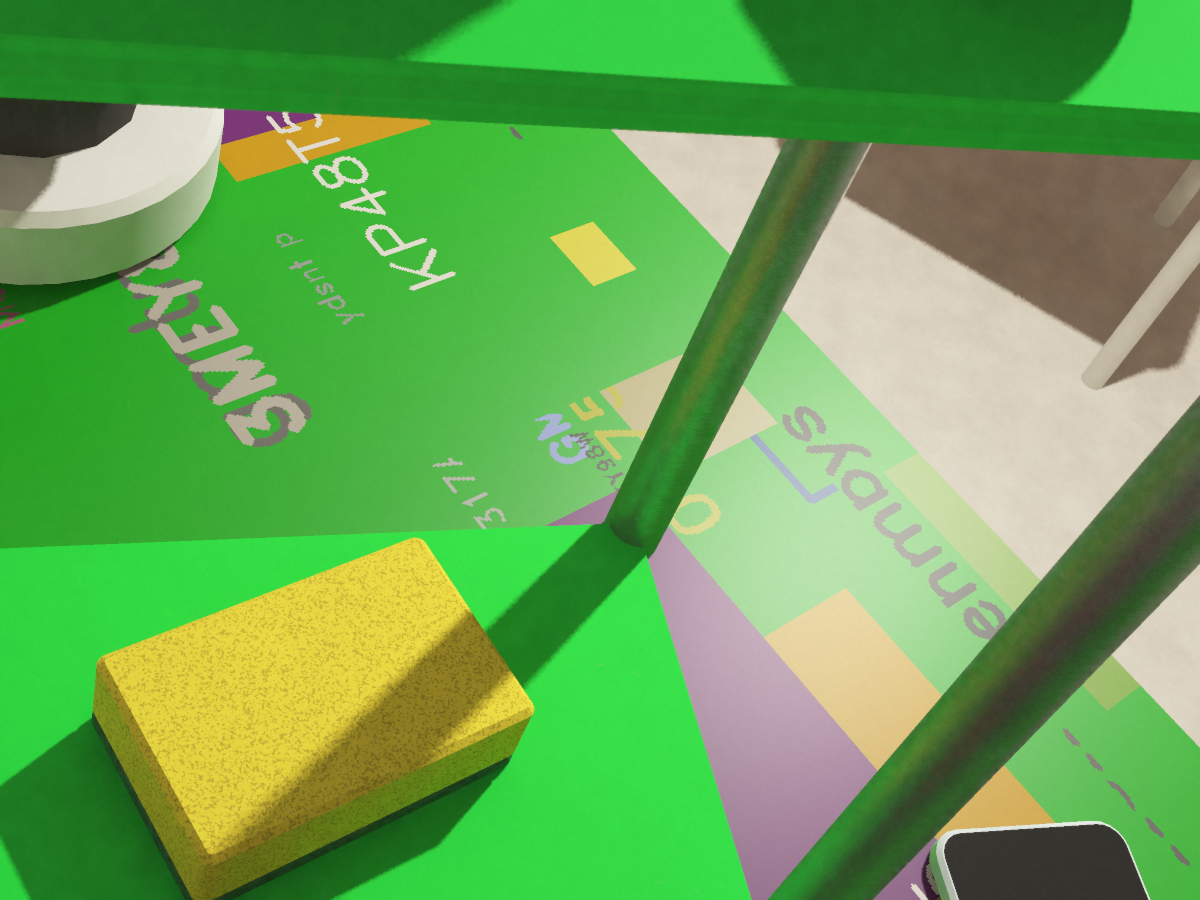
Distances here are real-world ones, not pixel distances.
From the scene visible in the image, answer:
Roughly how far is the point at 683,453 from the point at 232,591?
147 mm

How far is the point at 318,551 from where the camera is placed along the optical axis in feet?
1.718

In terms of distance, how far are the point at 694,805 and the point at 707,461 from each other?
14.6 centimetres

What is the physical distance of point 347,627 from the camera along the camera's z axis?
0.470 metres

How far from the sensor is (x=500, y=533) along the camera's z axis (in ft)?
1.798

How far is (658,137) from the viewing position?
2.025 meters

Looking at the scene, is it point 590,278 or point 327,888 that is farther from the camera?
point 590,278

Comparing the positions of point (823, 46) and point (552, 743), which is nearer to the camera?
point (823, 46)

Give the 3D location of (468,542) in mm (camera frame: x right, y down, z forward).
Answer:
(-43, 31, 542)

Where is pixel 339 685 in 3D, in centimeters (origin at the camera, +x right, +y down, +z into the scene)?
(-7.3, 6.6, 45.7)

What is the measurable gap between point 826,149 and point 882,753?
218 millimetres

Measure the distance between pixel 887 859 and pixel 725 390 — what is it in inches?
6.07

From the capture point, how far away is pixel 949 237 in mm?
2063

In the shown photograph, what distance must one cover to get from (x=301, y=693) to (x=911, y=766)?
169mm

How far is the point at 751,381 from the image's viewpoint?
0.638 metres

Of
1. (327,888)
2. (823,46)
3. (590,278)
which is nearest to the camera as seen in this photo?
(823,46)

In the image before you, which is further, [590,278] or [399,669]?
[590,278]

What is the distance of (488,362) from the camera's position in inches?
23.86

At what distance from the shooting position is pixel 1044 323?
6.592ft

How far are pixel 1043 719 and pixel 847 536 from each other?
24.6 cm

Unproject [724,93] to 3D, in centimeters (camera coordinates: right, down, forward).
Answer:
(1.5, -4.3, 19.8)

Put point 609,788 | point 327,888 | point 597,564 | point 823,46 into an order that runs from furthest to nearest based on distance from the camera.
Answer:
1. point 597,564
2. point 609,788
3. point 327,888
4. point 823,46

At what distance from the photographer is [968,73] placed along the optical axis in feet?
0.697
